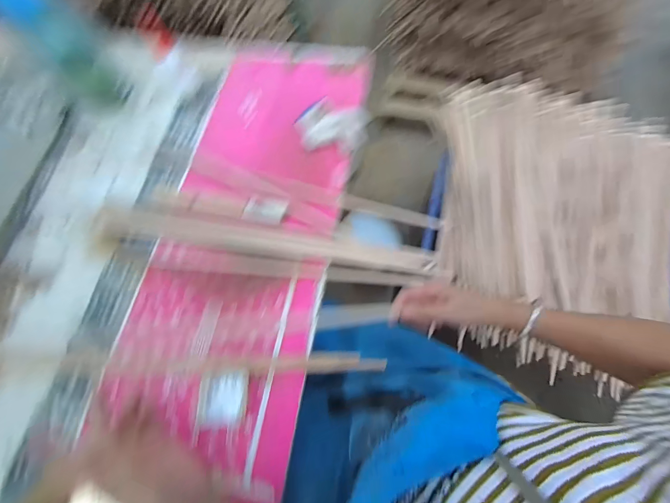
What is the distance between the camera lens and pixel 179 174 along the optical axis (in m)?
0.667

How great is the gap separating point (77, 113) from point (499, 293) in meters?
1.079

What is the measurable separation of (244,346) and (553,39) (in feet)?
5.162

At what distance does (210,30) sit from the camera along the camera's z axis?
110.5cm

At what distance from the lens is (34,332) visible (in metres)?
0.572

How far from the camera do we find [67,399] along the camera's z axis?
0.524 metres

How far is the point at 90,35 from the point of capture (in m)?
0.723

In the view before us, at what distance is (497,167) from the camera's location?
0.836 meters

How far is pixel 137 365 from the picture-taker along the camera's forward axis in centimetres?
53.6

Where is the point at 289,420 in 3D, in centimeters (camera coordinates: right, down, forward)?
(-7.4, 27.3, 49.0)

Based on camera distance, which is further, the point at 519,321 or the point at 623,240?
the point at 623,240

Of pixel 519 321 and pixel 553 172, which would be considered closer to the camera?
pixel 519 321

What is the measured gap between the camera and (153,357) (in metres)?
0.541

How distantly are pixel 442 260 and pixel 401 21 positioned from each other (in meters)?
1.098

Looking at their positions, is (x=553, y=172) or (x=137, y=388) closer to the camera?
(x=137, y=388)

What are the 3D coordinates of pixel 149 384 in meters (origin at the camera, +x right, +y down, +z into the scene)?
(-0.319, 0.228, 0.521)

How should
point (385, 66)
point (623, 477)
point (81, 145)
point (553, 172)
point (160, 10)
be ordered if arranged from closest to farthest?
point (623, 477), point (81, 145), point (553, 172), point (160, 10), point (385, 66)

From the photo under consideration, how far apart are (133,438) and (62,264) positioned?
0.463 m

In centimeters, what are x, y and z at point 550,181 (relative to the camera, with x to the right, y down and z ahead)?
(56.4, -18.2, 79.5)

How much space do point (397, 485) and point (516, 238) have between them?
2.165ft

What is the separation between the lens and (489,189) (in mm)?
820

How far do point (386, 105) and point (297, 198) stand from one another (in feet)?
3.379

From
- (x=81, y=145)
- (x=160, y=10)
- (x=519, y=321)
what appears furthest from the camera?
(x=160, y=10)
